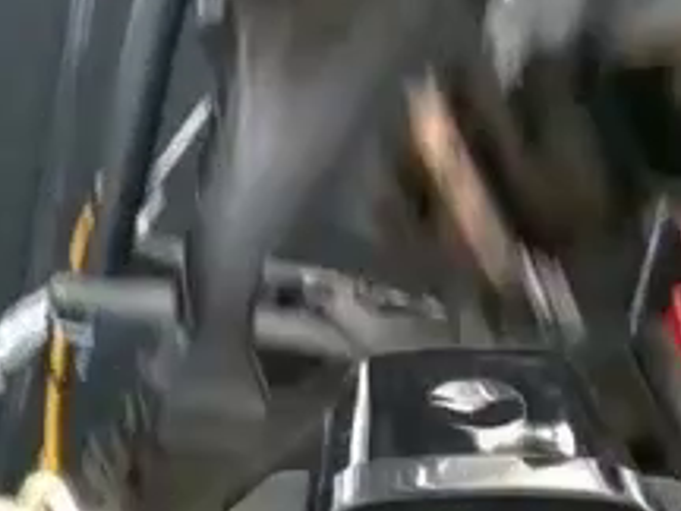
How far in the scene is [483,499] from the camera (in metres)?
0.085

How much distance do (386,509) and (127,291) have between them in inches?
36.80

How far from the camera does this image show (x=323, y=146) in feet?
0.720

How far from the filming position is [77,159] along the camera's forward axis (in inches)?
96.46

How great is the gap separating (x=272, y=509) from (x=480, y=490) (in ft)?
0.068

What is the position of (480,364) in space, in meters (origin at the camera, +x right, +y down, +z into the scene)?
(0.015, 0.012, 0.111)

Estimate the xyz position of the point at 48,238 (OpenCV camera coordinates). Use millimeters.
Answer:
(-690, -36, 2462)

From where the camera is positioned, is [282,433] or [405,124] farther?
[282,433]

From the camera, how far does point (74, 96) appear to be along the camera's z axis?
2435mm

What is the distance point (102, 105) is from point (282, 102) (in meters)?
2.298

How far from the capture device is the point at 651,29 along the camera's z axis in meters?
0.236

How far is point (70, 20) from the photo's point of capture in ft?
7.928

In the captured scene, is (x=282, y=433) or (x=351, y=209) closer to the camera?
(x=351, y=209)

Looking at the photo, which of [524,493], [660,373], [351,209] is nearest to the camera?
[524,493]

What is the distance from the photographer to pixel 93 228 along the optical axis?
103.1 centimetres

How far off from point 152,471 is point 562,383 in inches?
19.34

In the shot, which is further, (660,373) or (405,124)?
(660,373)

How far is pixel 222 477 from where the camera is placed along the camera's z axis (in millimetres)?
576

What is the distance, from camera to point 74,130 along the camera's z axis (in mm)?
2442

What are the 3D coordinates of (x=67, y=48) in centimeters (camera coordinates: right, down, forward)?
(-62.5, -46.9, 241.9)

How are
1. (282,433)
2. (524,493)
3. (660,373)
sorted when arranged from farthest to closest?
(282,433)
(660,373)
(524,493)

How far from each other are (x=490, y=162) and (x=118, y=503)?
0.416 meters

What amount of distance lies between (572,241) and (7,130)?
2.346 metres
